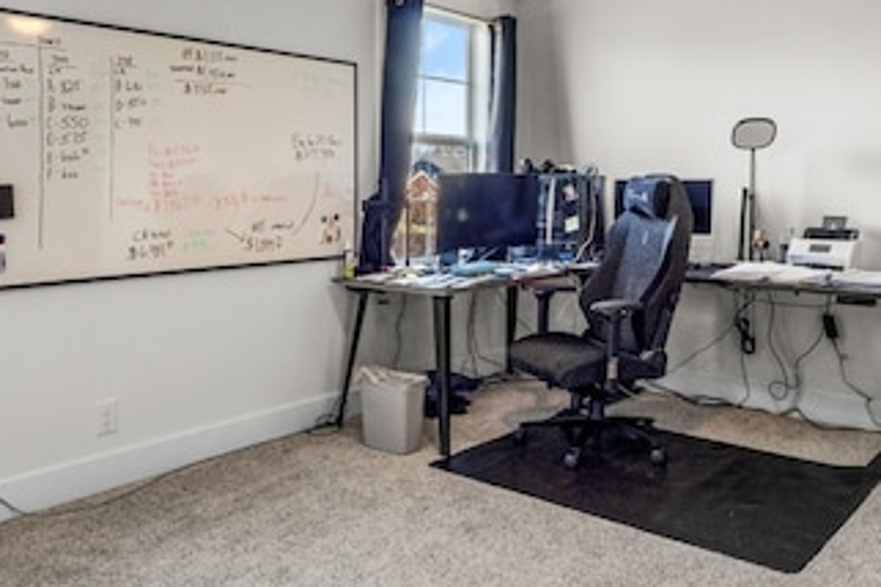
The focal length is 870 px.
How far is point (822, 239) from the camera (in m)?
4.086
